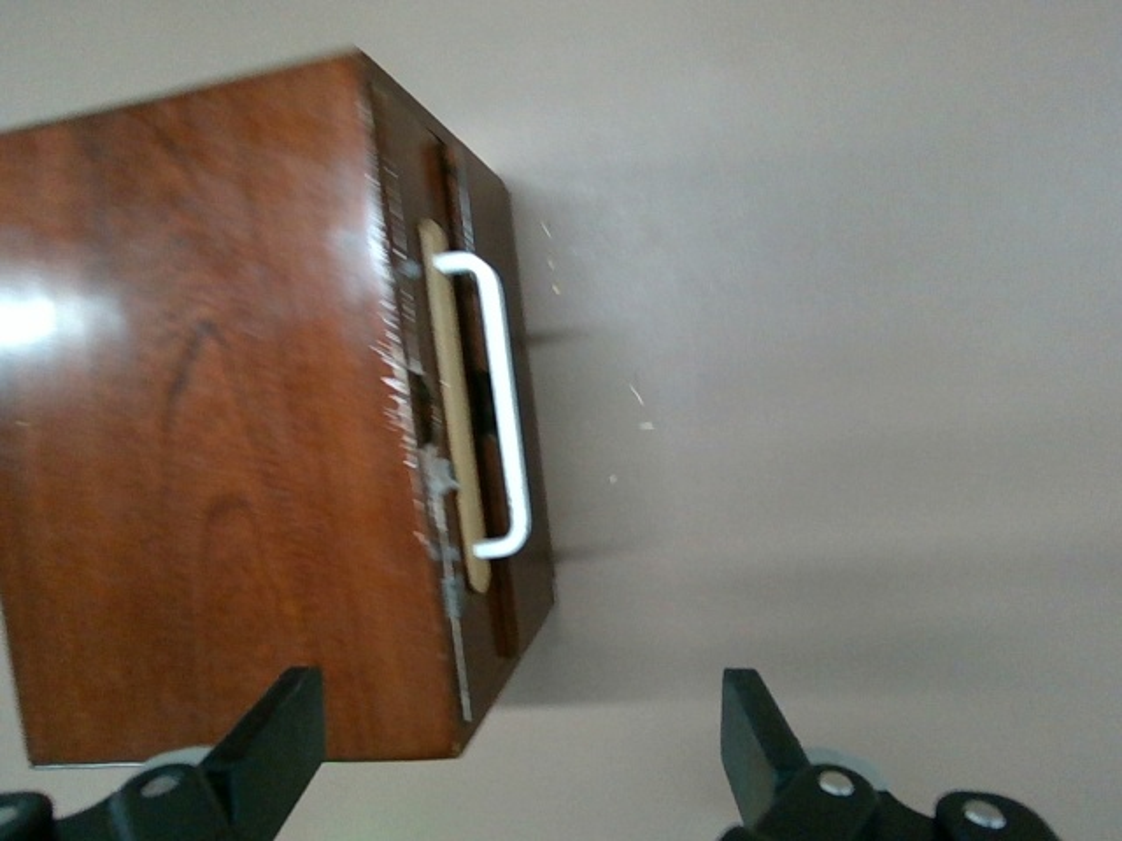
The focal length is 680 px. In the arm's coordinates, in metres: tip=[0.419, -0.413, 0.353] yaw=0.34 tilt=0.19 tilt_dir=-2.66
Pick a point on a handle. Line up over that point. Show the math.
Handle: pixel (500, 403)
Going straight down, the gripper lands at: (641, 455)
Gap right in the image ~ -0.062 m
Gap up in the image ~ 0.053 m
Image right, in the arm's axes = (cos(yaw), sin(yaw)) = (cos(0.34), sin(0.34)) = (0.943, 0.333)
Image up, in the arm's axes = (-sin(yaw), cos(yaw)) = (-0.333, 0.943)
Move = gap right * image right + gap up * image up = -0.062 * (0.943, 0.333) + 0.053 * (-0.333, 0.943) = (-0.076, 0.029) m
Target = tip + move = (0.419, -0.413) + (-0.076, 0.029) = (0.343, -0.384) m
Length of the move = sqrt((-0.076)**2 + 0.029**2) = 0.081 m
Already lined up (within 0.02 m)? 0.081 >= 0.02, so no
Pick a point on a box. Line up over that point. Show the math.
Box: pixel (191, 403)
Going straight down, the gripper lands at: (641, 455)
Gap right in the image ~ -0.209 m
Gap up in the image ~ 0.058 m
Image right, in the arm's axes = (cos(yaw), sin(yaw)) = (cos(0.34), sin(0.34)) = (0.943, 0.333)
Image up, in the arm's axes = (-sin(yaw), cos(yaw)) = (-0.333, 0.943)
Move = gap right * image right + gap up * image up = -0.209 * (0.943, 0.333) + 0.058 * (-0.333, 0.943) = (-0.216, -0.015) m
Target = tip + move = (0.419, -0.413) + (-0.216, -0.015) = (0.203, -0.428) m
Length of the move = sqrt((-0.216)**2 + (-0.015)**2) = 0.217 m
Already lined up (within 0.02 m)? 0.217 >= 0.02, so no
